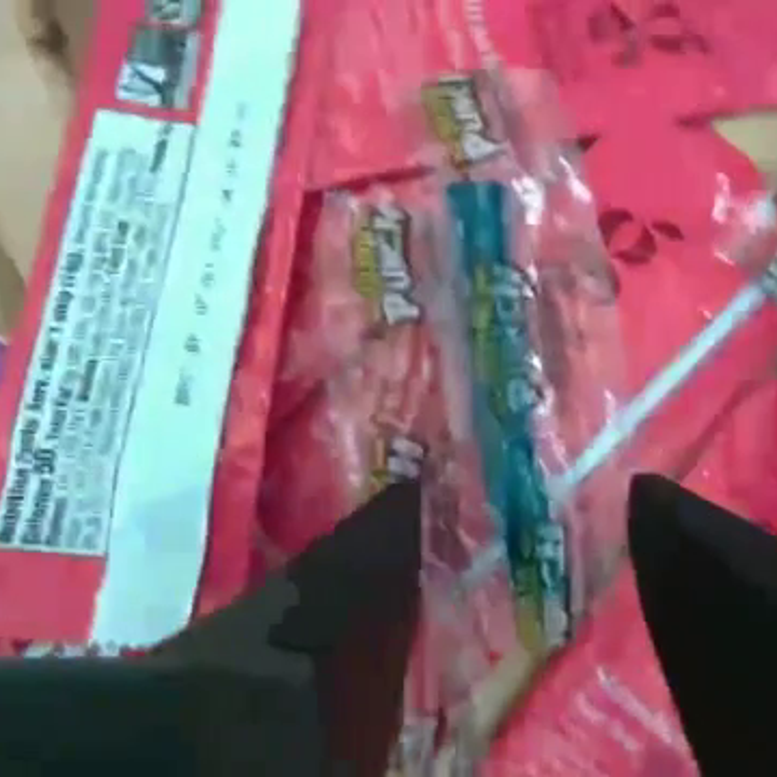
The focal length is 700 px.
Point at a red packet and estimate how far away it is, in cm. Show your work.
Position in the image: (100, 553)
Endpoints: (28, 294), (275, 363)
Size in pixels = √((275 − 28)² + (363 − 294)²) = 256 px
Actual size ≈ 4.3 cm
Depth = focal length × actual size ÷ size in pixels = 700 × 4.3 ÷ 256 = 11.8 cm
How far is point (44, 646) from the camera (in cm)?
10.8
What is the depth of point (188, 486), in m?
0.116
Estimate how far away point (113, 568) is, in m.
0.112
